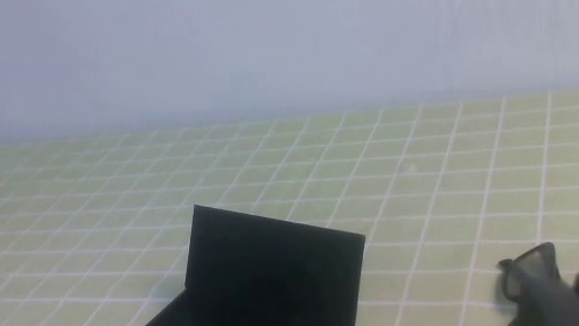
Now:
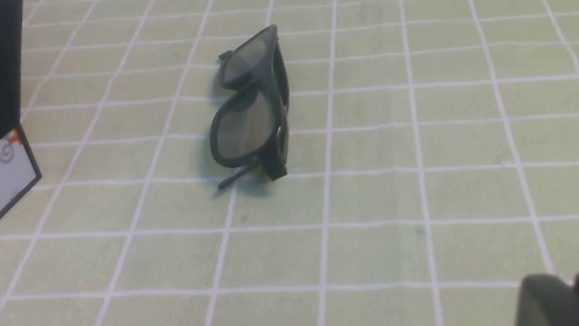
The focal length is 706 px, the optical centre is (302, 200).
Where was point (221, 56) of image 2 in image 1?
[501, 263]
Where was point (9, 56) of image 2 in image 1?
[353, 285]
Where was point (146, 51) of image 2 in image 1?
[434, 252]
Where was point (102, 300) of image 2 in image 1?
out of view
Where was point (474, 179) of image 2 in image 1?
out of view
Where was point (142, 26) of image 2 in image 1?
[428, 225]
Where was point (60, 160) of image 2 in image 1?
out of view
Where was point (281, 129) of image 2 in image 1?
out of view
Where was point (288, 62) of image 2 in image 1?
[563, 272]
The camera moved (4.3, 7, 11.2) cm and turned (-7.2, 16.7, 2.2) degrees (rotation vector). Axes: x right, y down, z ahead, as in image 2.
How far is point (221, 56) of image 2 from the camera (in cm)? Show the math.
Same point in image 1: (501, 263)
Lens distortion: small
Corrected for the turn = (501, 263) rotated by (7.2, -16.7, -2.2) degrees = (290, 169)
Shift in y = 169 - 56 = 113 px
Pixels from centre = 169 - 200 = -31 px
Depth = (focal length · move down - pixels from centre · move ahead) / shift = (706 · 7 - (-31) · 11.2) / 113 = (4942 - (-347.2)) / 113 = 5289.2 / 113 = 46.8 cm
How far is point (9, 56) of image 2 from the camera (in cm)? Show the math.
Same point in image 1: (353, 285)
Lens distortion: small
Corrected for the turn = (353, 285) rotated by (7.2, -16.7, -2.2) degrees = (146, 198)
Shift in y = 198 - 56 = 142 px
Pixels from centre = 198 - 200 = -2 px
Depth = (focal length · move down - pixels from centre · move ahead) / shift = (706 · 7 - (-2) · 11.2) / 142 = (4942 - (-22.4)) / 142 = 4964.4 / 142 = 35.0 cm
